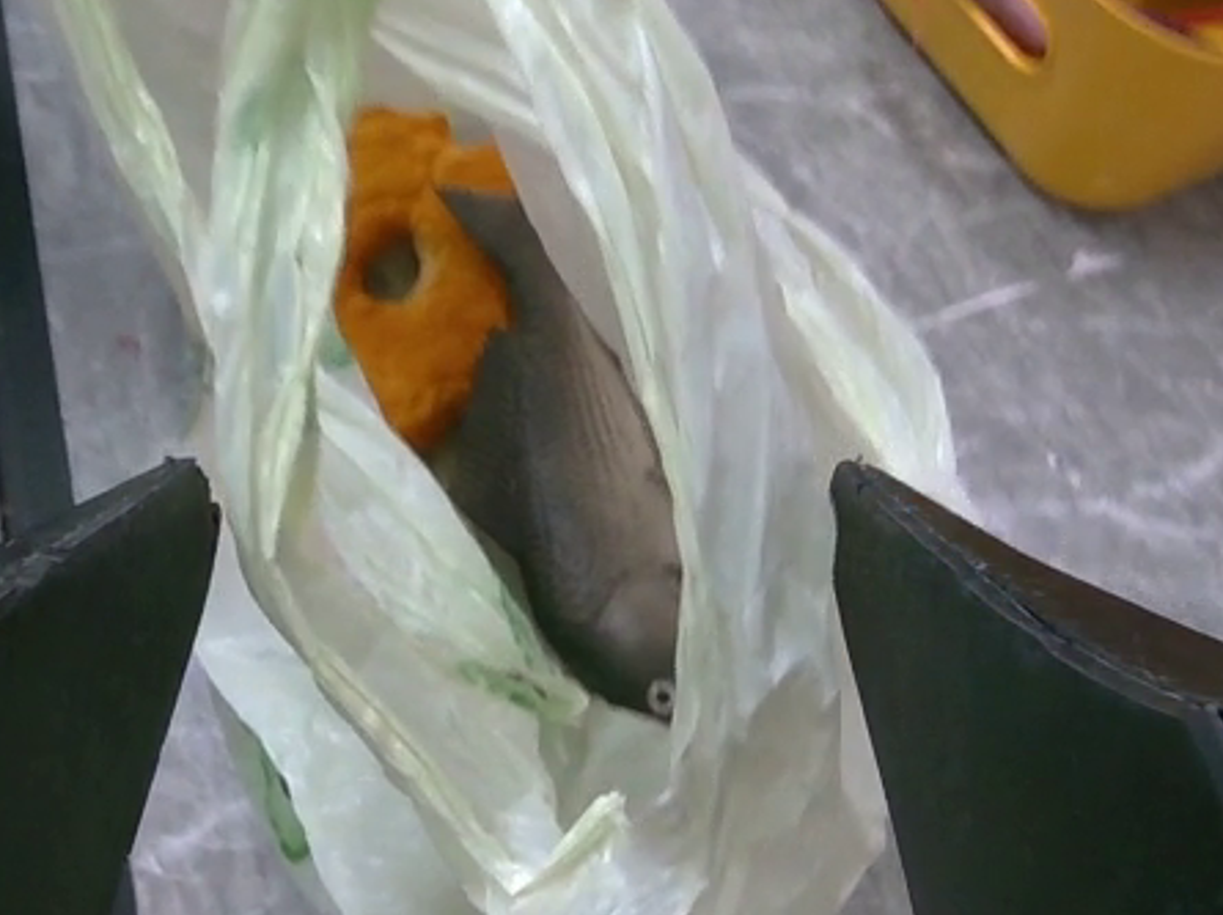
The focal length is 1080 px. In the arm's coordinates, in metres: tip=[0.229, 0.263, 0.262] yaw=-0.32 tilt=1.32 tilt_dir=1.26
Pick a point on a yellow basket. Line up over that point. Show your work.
Yellow basket: pixel (1122, 111)
Going straight down, the gripper lands at: (558, 720)
Offset right in the image ≈ 0.204 m
Offset up in the image ≈ 0.199 m
Image right, in the arm's axes = (cos(yaw), sin(yaw)) = (cos(-0.32), sin(-0.32)) = (0.949, -0.315)
Image up, in the arm's axes = (-sin(yaw), cos(yaw)) = (0.315, 0.949)
Move = offset right * image right + offset up * image up = 0.204 * (0.949, -0.315) + 0.199 * (0.315, 0.949) = (0.256, 0.125) m
New position = tip + move = (0.229, 0.263) + (0.256, 0.125) = (0.485, 0.388) m
Length of the move = sqrt(0.256^2 + 0.125^2) = 0.285 m
Lined up before the move (within 0.02 m)? 0.285 >= 0.02, so no
